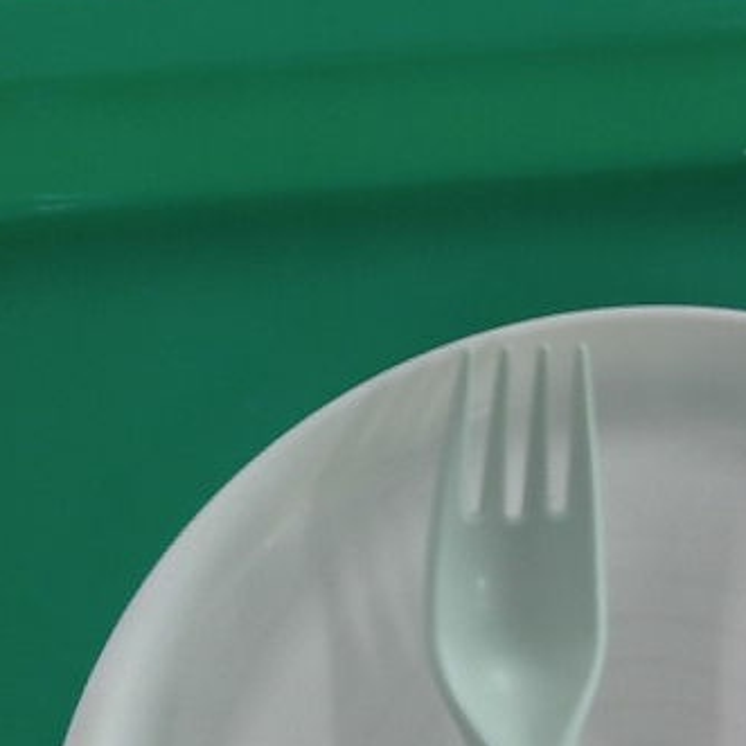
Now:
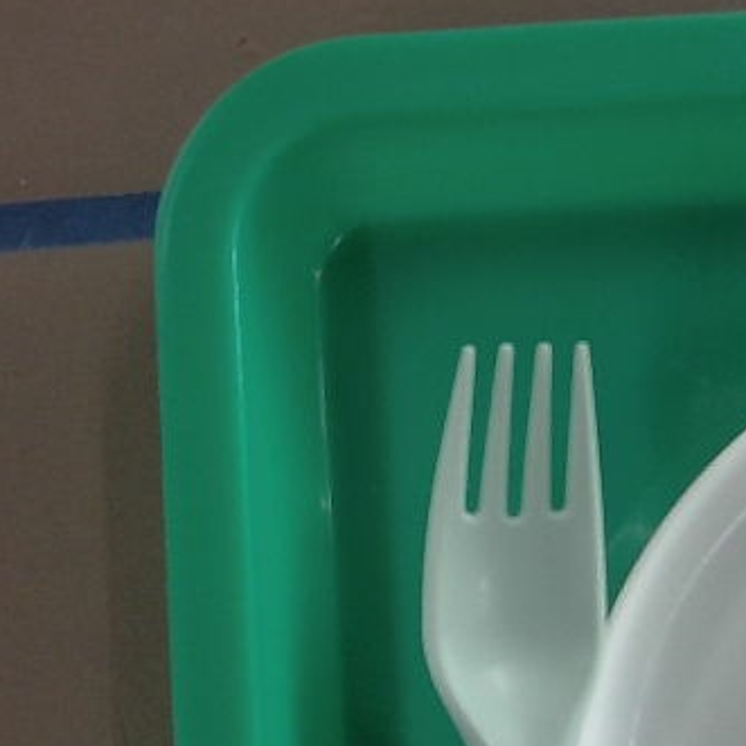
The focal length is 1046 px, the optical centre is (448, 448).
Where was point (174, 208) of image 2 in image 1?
out of view
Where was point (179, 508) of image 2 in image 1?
out of view
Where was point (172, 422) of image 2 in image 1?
out of view
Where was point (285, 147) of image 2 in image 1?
out of view
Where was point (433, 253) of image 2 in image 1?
out of view
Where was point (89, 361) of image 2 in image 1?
out of view
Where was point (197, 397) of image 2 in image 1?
out of view
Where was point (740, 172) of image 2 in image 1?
[270, 163]
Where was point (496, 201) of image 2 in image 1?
out of view
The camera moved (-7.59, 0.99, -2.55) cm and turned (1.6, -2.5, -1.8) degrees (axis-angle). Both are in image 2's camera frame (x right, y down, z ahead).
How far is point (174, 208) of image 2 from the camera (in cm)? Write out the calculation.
Match in image 1: out of view, so can't triangulate
Estimated depth ≈ 17.5 cm
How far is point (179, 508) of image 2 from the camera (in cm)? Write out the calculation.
Match in image 1: out of view, so can't triangulate
Estimated depth ≈ 17.3 cm
